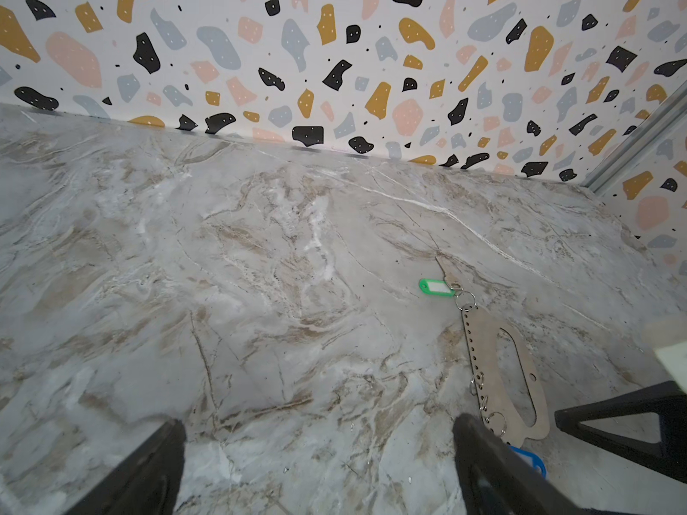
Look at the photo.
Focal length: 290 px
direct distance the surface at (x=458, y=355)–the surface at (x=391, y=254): 14 centimeters
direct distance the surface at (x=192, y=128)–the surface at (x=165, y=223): 22 centimeters
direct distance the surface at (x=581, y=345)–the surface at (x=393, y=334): 26 centimeters
